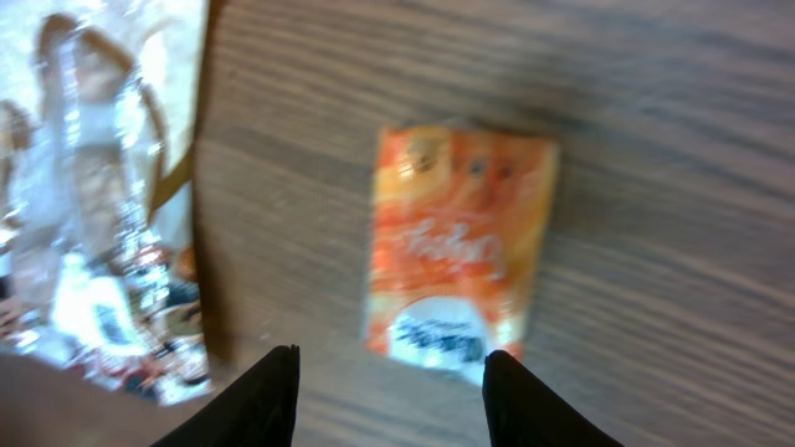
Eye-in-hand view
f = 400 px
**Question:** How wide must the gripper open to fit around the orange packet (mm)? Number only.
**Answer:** 50

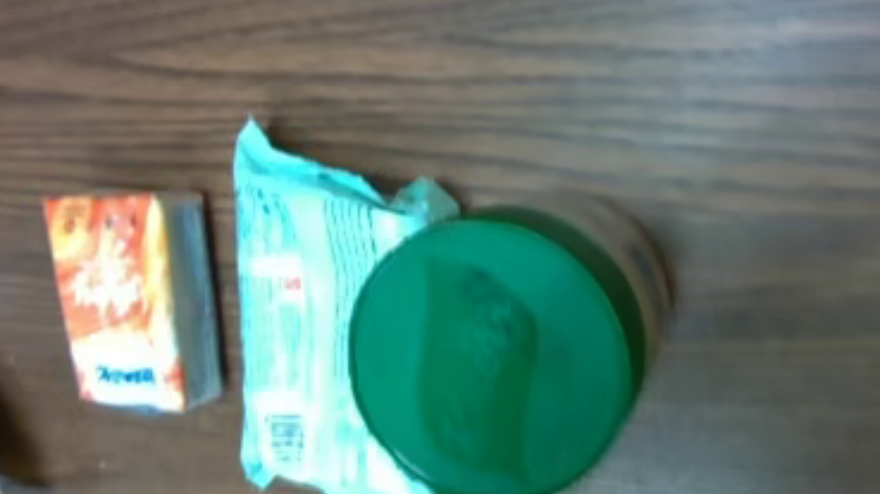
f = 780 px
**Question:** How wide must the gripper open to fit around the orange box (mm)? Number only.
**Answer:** 51

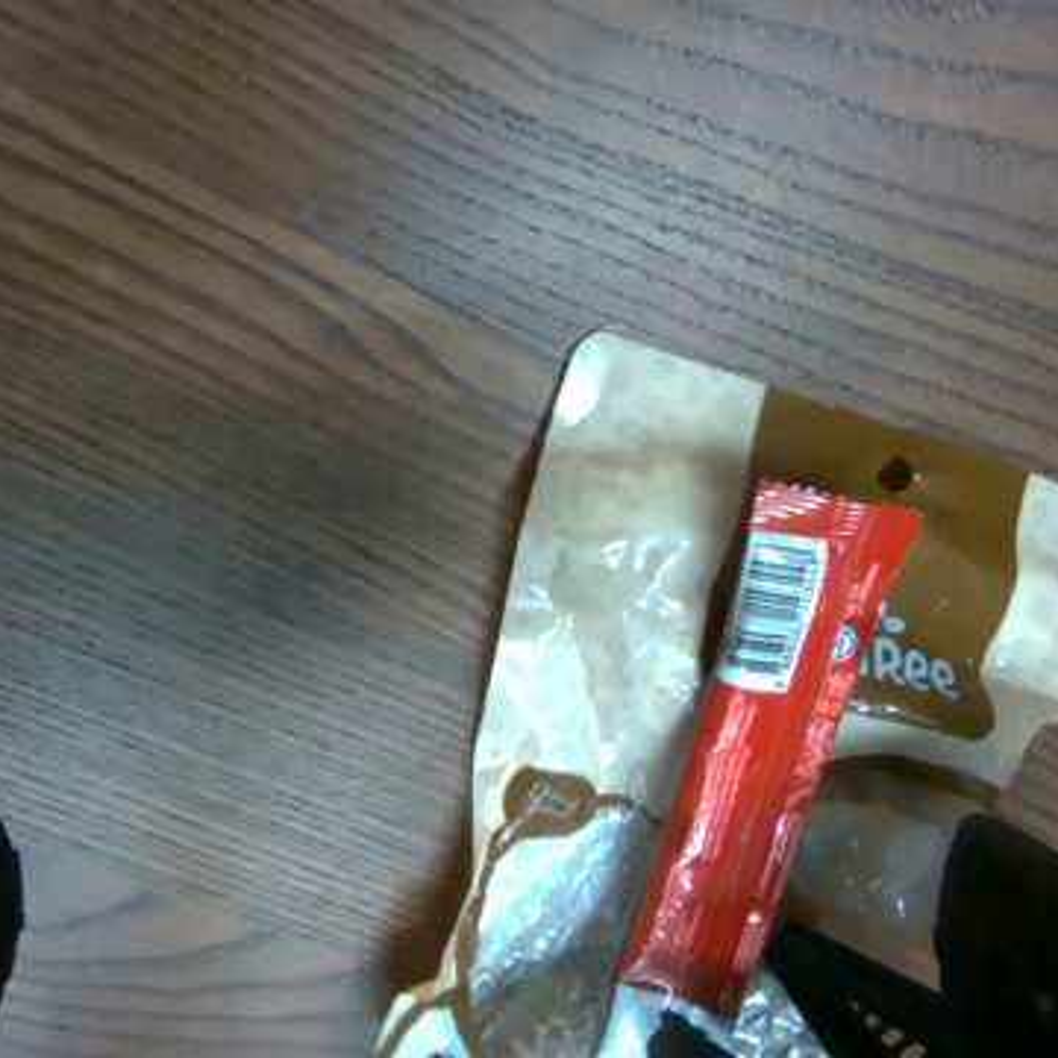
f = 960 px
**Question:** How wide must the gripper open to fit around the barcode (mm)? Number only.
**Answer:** 15

